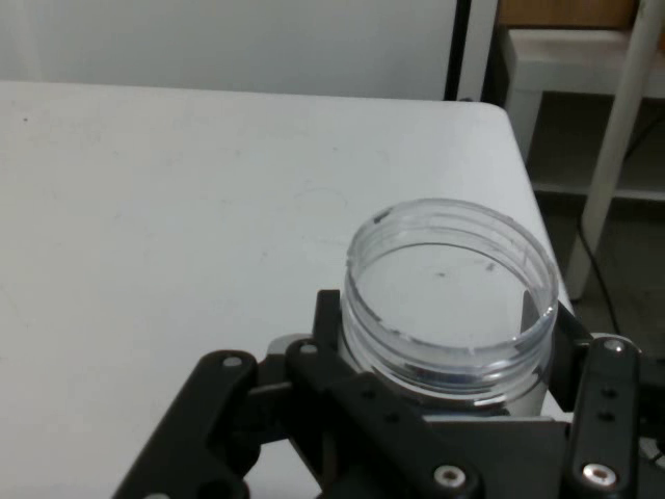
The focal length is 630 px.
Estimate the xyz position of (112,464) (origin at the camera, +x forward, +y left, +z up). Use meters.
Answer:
(0.335, 0.116, -0.114)

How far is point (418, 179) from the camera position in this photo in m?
0.570

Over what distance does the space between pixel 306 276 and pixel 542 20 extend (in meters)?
0.944

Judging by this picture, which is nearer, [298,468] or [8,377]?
[298,468]

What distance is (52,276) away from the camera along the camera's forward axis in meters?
0.457

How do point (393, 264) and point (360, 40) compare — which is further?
point (360, 40)

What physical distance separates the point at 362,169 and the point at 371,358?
0.432 metres

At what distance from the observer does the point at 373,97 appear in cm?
113.8

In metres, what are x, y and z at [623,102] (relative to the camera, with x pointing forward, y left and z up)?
(1.016, -0.465, 0.235)

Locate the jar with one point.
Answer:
(450, 294)

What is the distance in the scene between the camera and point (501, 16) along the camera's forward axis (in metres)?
1.179

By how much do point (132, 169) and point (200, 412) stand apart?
19.30 inches

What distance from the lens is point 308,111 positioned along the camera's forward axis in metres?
0.680

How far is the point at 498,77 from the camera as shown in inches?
50.35

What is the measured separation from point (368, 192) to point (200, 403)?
17.13 inches

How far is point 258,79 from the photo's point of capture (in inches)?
44.28

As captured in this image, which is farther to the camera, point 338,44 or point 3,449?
point 338,44

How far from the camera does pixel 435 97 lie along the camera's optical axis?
1138mm
